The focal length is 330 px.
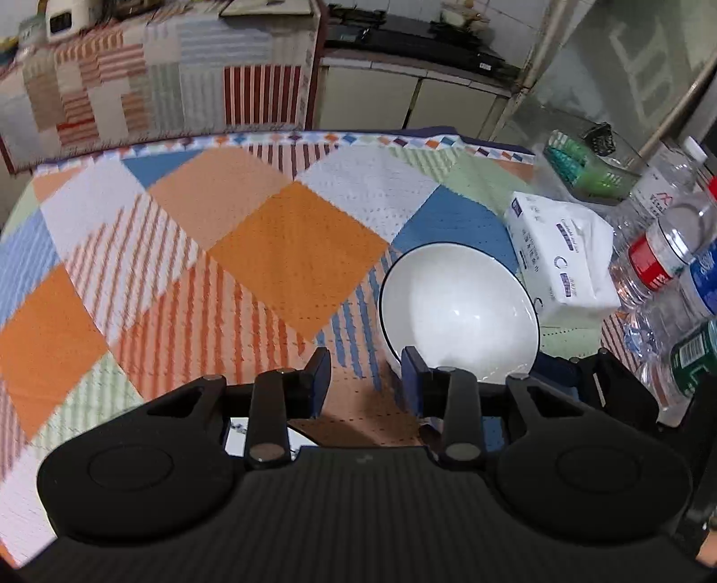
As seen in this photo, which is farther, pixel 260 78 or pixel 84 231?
pixel 260 78

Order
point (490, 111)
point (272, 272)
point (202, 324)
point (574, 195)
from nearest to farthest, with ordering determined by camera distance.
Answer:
point (202, 324)
point (272, 272)
point (574, 195)
point (490, 111)

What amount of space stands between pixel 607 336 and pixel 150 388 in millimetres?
445

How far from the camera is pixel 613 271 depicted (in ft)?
1.040

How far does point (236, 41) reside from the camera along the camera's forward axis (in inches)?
30.57

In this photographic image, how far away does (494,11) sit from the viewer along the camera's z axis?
1.048 meters

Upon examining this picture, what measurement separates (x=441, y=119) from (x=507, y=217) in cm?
101.0

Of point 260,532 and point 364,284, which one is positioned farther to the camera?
point 364,284

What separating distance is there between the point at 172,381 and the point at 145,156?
285mm

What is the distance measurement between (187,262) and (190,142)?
0.618 ft

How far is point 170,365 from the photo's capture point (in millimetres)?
215

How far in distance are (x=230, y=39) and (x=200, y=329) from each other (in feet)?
3.174

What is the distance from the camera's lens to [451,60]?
3.301 ft

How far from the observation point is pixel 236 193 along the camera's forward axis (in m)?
0.316

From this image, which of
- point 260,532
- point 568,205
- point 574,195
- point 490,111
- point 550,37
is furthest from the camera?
point 490,111

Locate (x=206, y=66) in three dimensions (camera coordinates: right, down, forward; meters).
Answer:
(-0.492, -0.670, 0.817)

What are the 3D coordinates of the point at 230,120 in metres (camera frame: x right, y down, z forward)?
(-0.463, -0.551, 1.017)

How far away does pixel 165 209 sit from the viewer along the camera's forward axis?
0.291 metres

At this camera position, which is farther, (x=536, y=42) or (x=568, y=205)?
(x=536, y=42)

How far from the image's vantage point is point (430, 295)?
0.251 meters

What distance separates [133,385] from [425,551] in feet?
0.809

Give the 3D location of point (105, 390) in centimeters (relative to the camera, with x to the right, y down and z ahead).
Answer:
(-19.6, 8.7, 18.9)

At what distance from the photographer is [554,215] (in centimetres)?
30.3
